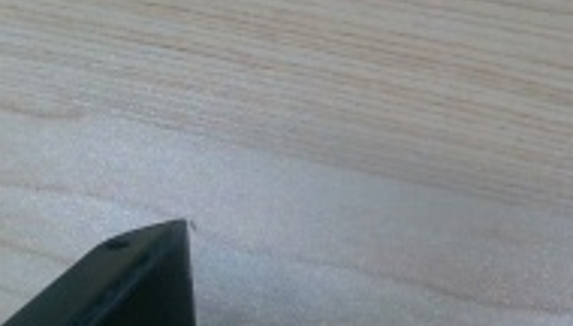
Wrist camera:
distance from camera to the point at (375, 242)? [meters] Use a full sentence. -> Looking through the camera, the point at (375, 242) is about 0.110 m away.
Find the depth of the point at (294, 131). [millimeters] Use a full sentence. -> In camera coordinates, the point at (294, 131) has a depth of 125 mm.
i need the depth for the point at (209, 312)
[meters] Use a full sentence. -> The distance between the lens and the point at (209, 312) is 0.107 m.
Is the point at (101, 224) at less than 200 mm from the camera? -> Yes.
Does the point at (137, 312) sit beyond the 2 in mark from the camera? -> Yes.
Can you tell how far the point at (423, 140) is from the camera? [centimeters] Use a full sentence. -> The distance between the lens and the point at (423, 140) is 12.0 cm.
